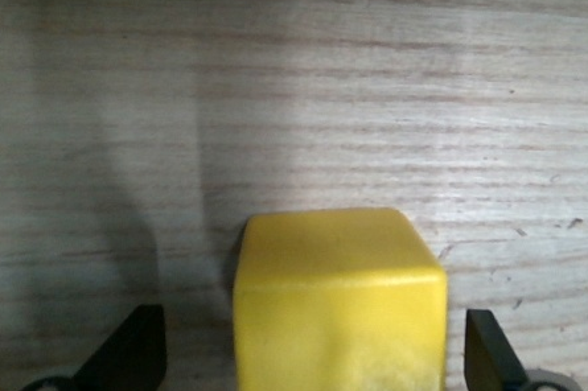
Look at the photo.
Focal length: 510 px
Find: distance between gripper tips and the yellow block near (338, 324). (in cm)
5.1 cm

